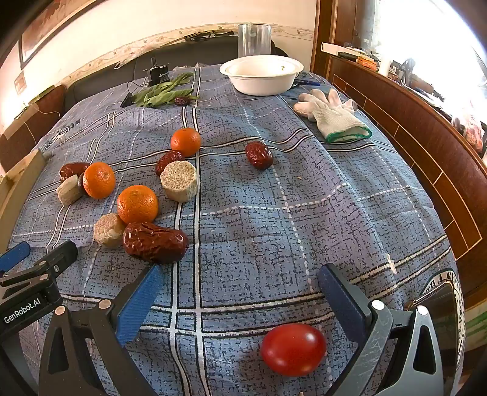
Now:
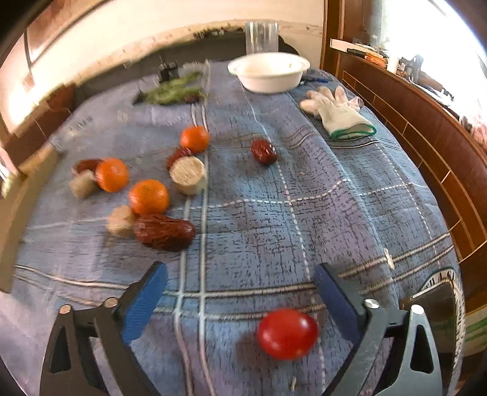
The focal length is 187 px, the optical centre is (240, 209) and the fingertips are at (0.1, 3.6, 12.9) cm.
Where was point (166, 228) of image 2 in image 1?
[156, 238]
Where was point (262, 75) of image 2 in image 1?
[255, 77]
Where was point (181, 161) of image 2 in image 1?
[172, 165]
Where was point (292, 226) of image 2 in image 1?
[292, 234]
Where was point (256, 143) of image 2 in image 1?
[250, 147]
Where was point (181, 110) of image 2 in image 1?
[172, 113]
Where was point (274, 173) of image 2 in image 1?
[270, 177]
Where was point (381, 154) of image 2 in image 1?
[377, 157]
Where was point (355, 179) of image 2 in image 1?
[352, 183]
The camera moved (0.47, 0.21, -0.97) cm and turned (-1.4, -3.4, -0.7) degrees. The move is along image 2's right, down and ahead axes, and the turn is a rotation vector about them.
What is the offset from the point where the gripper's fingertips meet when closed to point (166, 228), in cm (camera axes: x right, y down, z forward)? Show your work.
Match in image 1: (156, 238)
Lens distortion: small
With the camera's turn undone = (156, 238) rotated by (1.4, 3.4, 0.7) degrees = (169, 232)
Parallax in y = 232 - 228 = 4 px, too small to triangulate
Depth by eye ~ 11.9 cm
Right of the camera ~ -5.0 cm
Down from the camera ~ 1.2 cm
From the fingertips = (right, down, depth) - fingertips = (-5.0, 1.2, 11.9) - (0.1, 3.6, 12.9) = (-5.1, -2.4, -1.0) cm
Between the fingers? no
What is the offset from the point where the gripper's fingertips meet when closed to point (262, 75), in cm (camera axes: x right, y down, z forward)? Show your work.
Match in image 1: (255, 77)
Lens distortion: too large to triangulate
Depth by eye ~ 23.0 cm
Right of the camera ~ 3.4 cm
Down from the camera ~ -20.5 cm
From the fingertips = (right, down, depth) - fingertips = (3.4, -20.5, 23.0) - (0.1, 3.6, 12.9) = (3.3, -24.1, 10.1) cm
Between the fingers? no
